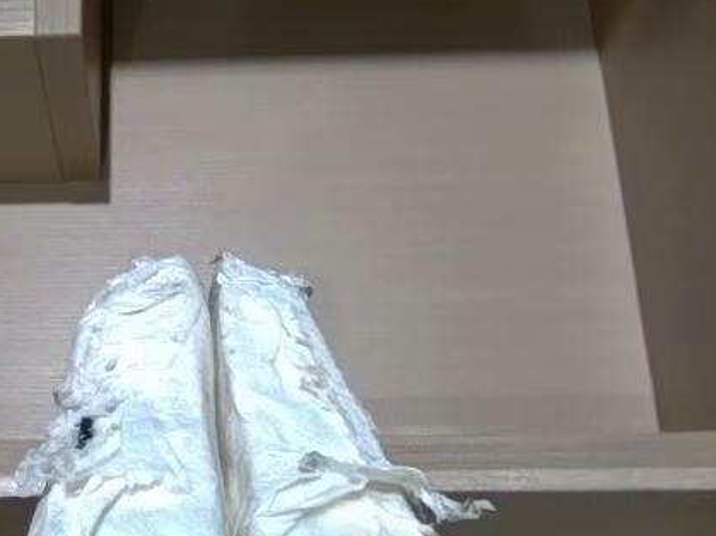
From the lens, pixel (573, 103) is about 57 cm away.
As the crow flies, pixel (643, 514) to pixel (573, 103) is 30 cm.
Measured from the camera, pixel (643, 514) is 31 cm away.
